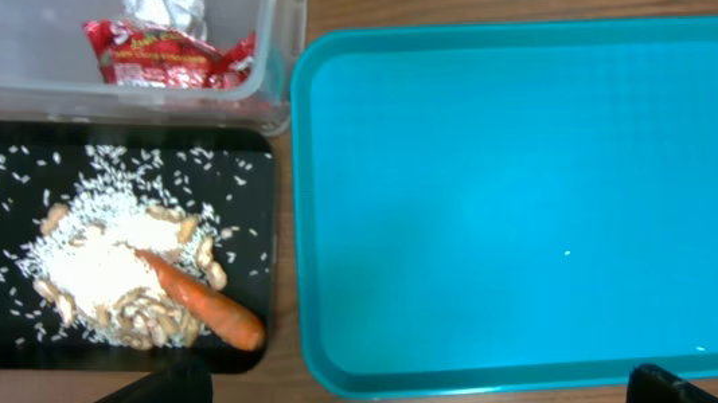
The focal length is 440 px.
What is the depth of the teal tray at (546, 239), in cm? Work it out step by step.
True size ≈ 30.2 cm
Opposite edges: (532, 25), (552, 387)
Size in pixels = √((552 - 532)² + (387 - 25)²) = 363 px
Distance from the camera = focal length × true size / size in pixels = 440 × 30.2 / 363 = 36.6 cm
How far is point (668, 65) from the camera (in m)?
0.379
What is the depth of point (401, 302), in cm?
36.6
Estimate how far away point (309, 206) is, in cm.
36.2
